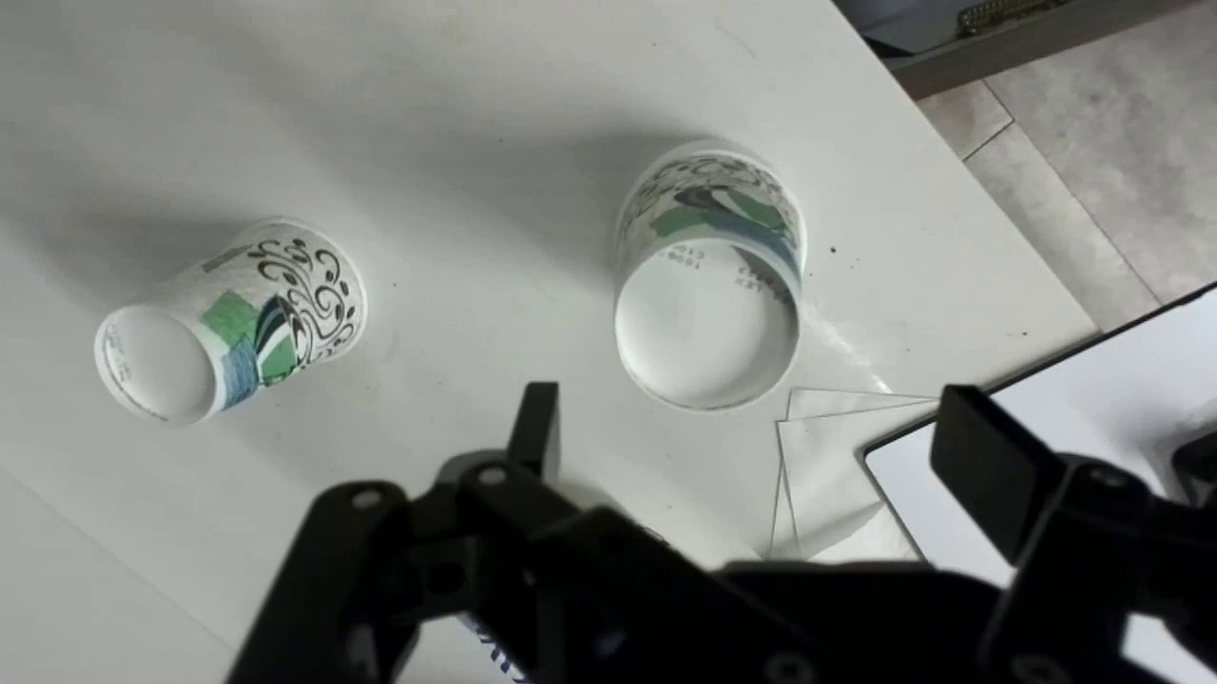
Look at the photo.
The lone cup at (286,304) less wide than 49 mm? No.
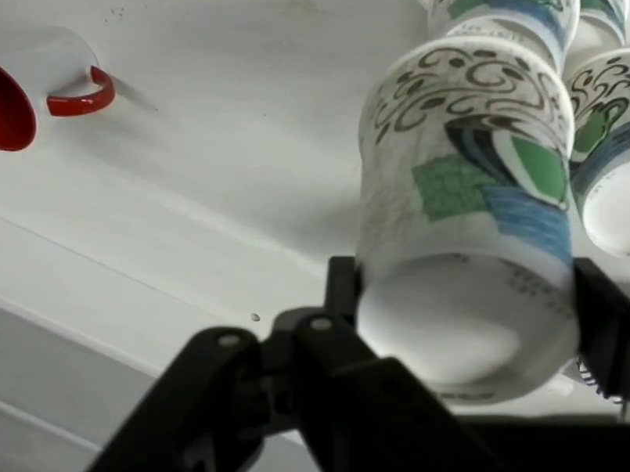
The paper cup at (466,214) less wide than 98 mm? Yes.
